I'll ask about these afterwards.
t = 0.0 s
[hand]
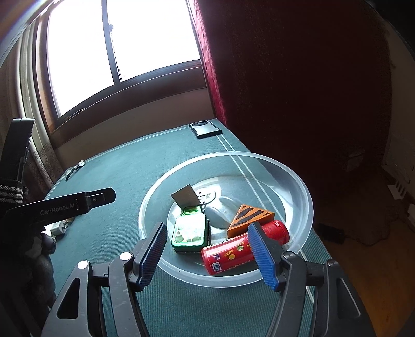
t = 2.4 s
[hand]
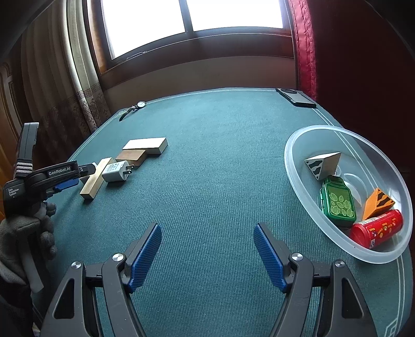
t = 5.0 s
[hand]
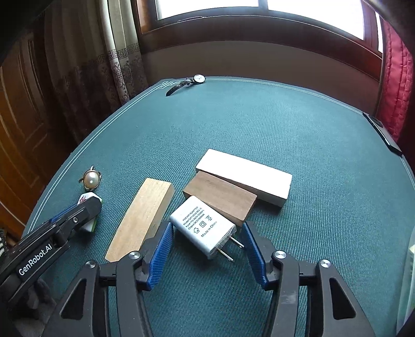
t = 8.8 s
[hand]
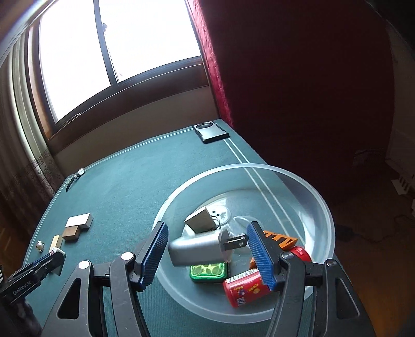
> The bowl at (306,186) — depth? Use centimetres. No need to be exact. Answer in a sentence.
The distance from the camera to the bowl at (306,186) comes out to 20 cm.
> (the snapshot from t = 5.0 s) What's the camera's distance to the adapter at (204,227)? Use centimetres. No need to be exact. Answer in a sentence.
The depth of the adapter at (204,227) is 11 cm.
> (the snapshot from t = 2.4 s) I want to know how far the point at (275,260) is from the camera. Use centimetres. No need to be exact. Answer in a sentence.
The estimated depth of the point at (275,260) from the camera is 7 cm.
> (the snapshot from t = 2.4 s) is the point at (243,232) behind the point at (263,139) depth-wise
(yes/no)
no
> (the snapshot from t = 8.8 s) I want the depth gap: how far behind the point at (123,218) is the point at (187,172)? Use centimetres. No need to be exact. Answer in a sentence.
Subtracting the depth of the point at (123,218) from that of the point at (187,172) gives 7 cm.
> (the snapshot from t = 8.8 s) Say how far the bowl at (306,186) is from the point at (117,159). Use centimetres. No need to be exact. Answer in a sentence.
In the real scene, the bowl at (306,186) and the point at (117,159) are separated by 56 cm, point to point.
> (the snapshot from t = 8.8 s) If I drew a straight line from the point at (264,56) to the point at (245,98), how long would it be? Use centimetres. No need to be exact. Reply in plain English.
Straight-line distance, the point at (264,56) to the point at (245,98): 17 cm.
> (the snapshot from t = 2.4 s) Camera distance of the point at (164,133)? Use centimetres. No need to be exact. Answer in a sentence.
The camera depth at the point at (164,133) is 32 cm.
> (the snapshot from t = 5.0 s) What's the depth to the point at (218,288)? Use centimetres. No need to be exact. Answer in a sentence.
The camera is separated from the point at (218,288) by 10 cm.
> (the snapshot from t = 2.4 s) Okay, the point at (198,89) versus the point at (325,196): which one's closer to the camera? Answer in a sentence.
Checking the point at (198,89) against the point at (325,196), the one with less depth is the point at (325,196).
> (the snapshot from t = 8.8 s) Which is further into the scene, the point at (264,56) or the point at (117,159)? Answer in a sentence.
Of the point at (264,56) and the point at (117,159), the more remote from the camera is the point at (117,159).
